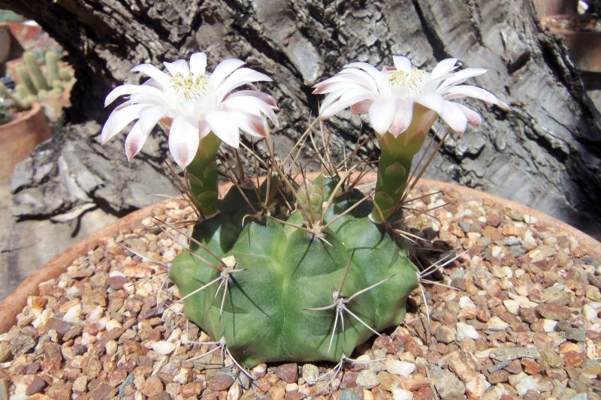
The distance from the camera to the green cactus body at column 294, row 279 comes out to 18.8 centimetres.
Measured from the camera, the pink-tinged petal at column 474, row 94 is 17.6 centimetres away.
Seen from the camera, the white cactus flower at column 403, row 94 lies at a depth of 18.2 centimetres.
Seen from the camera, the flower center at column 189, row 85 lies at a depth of 18.0 centimetres.
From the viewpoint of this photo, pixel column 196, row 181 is 19.6 centimetres away.
